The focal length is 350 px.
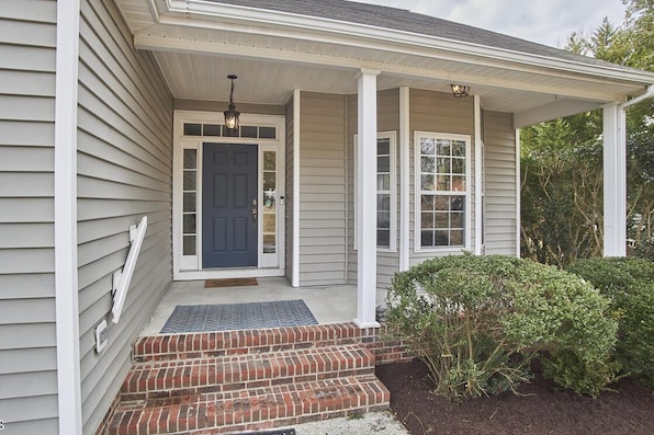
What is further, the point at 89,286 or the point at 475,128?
the point at 475,128

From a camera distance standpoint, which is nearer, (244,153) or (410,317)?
(410,317)

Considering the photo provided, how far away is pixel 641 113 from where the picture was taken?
7104mm

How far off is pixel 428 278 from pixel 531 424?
1.12 m

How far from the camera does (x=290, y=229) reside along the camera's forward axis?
4703mm

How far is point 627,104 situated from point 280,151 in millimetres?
4227

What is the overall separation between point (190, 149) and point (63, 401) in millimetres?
3735

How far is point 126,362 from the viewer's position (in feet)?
7.87

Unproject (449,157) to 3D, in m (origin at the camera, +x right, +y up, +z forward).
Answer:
(1.59, 0.79, 4.60)

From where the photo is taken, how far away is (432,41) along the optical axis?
2.90 meters

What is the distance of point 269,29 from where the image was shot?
8.36ft

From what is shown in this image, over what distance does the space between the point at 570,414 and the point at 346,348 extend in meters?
1.61

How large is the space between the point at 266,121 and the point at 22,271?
3830 millimetres

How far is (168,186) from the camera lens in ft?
14.3

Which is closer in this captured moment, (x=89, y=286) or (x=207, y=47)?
(x=89, y=286)

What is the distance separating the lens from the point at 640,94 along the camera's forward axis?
411cm

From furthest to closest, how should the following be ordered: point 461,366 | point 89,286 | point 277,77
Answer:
point 277,77, point 461,366, point 89,286

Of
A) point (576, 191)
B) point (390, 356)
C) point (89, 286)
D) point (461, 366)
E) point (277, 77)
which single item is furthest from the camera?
point (576, 191)

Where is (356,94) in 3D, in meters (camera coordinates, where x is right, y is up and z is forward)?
(0.38, 1.61, 4.57)

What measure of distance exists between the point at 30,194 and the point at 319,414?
2.11 m

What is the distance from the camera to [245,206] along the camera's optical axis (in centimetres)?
495

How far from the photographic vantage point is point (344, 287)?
14.7 feet

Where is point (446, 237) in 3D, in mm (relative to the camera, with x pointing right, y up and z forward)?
(1543, -253, 4608)
